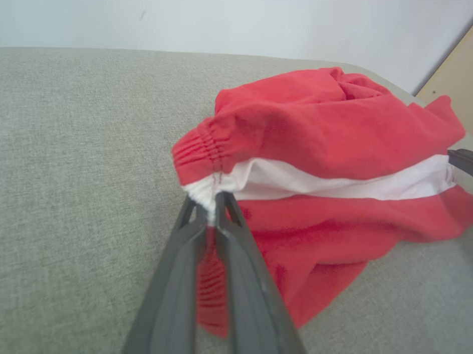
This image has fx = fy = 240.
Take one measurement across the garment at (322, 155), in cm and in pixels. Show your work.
Real size ≈ 15.8 cm
Edges: (277, 75), (380, 256)
Size in pixels = √((380 - 277)² + (256 - 75)²) = 208 px
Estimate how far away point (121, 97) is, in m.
0.22
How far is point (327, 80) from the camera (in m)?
0.21
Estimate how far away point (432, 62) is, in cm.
100.9
